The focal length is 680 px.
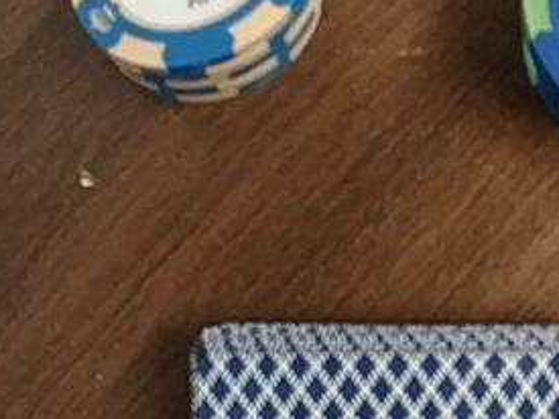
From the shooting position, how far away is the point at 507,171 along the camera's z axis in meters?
0.11

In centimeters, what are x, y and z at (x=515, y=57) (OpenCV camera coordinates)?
(3.9, -2.6, 10.9)

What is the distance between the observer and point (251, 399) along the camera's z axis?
0.09m

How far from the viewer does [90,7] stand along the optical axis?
0.340 feet

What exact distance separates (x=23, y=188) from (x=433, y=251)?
0.238ft

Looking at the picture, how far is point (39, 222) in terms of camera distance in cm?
11.7

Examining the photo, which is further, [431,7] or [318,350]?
[431,7]

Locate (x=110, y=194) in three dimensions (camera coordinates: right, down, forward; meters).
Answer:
(-0.029, -0.003, 0.116)

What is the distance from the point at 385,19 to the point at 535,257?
0.156ft

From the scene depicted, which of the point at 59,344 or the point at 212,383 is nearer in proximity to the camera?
the point at 212,383

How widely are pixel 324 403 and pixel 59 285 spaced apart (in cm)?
5.3

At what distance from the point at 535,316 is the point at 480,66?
0.04 m

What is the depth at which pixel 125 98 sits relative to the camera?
118 millimetres

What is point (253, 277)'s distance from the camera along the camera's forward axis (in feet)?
0.36

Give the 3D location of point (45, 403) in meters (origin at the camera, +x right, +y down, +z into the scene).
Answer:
(-0.041, 0.032, 0.111)

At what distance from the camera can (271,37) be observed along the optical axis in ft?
0.33

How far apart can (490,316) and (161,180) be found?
2.30 inches

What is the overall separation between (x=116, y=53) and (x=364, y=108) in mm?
41

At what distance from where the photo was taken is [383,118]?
0.363 ft

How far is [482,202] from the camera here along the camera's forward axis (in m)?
0.11

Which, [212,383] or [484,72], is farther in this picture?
[484,72]
